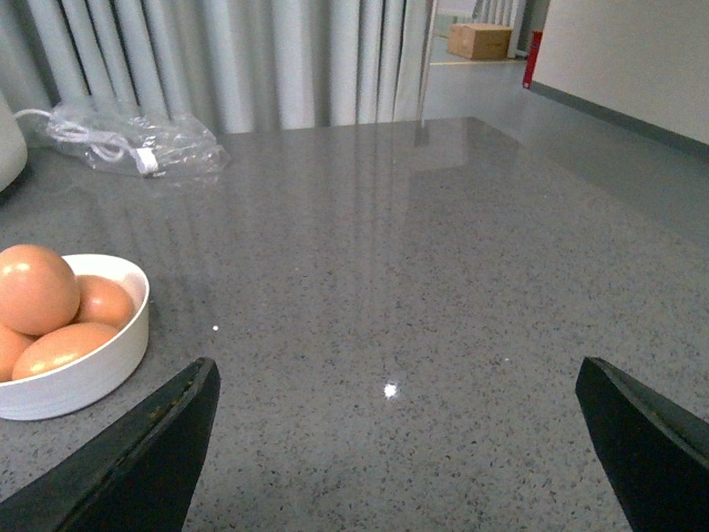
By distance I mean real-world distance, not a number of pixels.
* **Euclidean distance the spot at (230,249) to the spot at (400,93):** 47.0 cm.
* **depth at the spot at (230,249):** 40.8 cm.
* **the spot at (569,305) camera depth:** 35.0 cm.
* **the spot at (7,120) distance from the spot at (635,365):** 63.6 cm.
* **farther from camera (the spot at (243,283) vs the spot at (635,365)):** The spot at (243,283).
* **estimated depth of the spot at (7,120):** 47.3 cm.
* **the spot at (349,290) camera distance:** 36.1 cm.
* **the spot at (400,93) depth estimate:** 73.6 cm.
